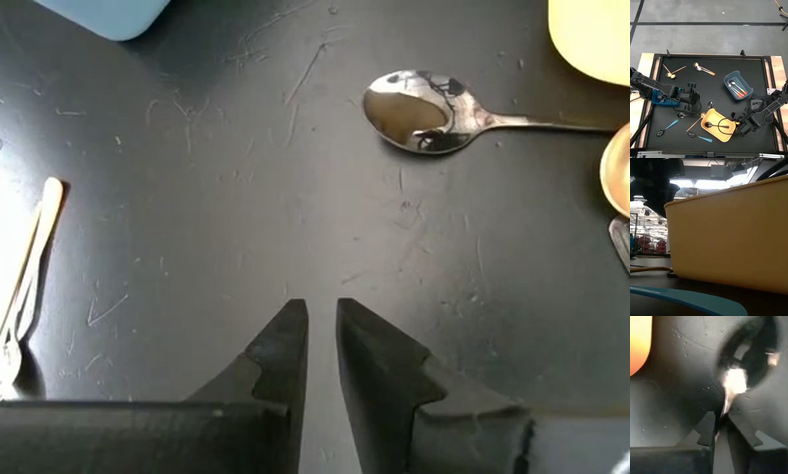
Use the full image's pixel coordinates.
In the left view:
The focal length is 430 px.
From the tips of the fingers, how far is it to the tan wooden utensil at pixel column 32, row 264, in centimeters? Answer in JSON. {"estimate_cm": 27.3}
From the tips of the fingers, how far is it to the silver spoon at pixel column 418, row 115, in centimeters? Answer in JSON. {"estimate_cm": 11.9}
